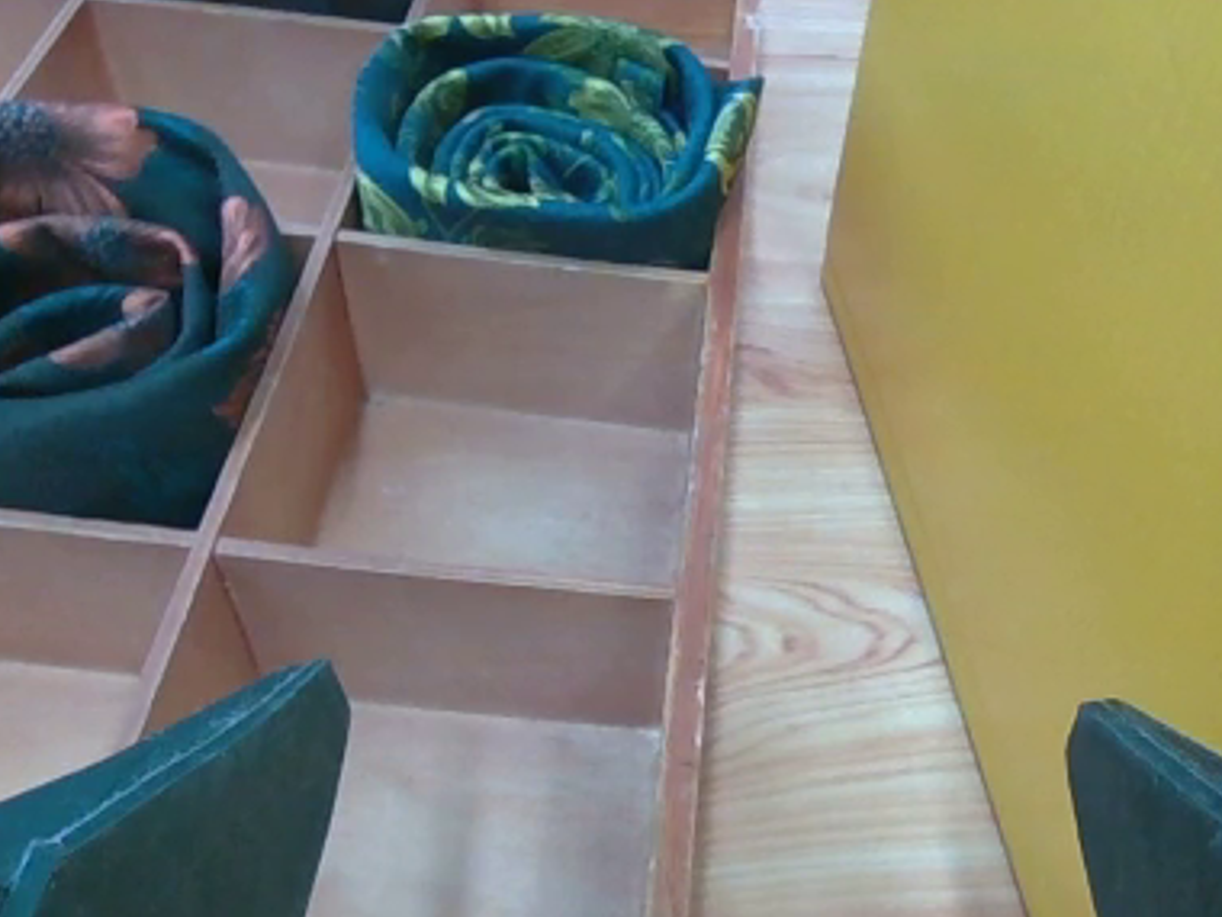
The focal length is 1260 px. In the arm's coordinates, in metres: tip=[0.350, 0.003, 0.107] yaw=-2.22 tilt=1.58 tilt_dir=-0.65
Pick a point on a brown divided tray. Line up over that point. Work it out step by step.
Brown divided tray: at (467, 509)
Going straight down, the gripper lands at: (685, 890)
Offset right in the picture ≈ -0.051 m
Offset up in the picture ≈ 0.109 m
Picture right, in the arm's axes = (cos(yaw), sin(yaw)) = (cos(-2.22), sin(-2.22)) = (-0.605, -0.797)
Picture up, in the arm's axes = (-sin(yaw), cos(yaw)) = (0.797, -0.605)
Move = offset right × picture right + offset up × picture up = -0.051 × (-0.605, -0.797) + 0.109 × (0.797, -0.605) = (0.118, -0.025) m
Target = tip + move = (0.350, 0.003) + (0.118, -0.025) = (0.468, -0.022) m
Distance to move = √(0.118² + (-0.025)²) = 0.121 m
Lined up to begin with (within 0.02 m)? 0.121 ≥ 0.02, so no
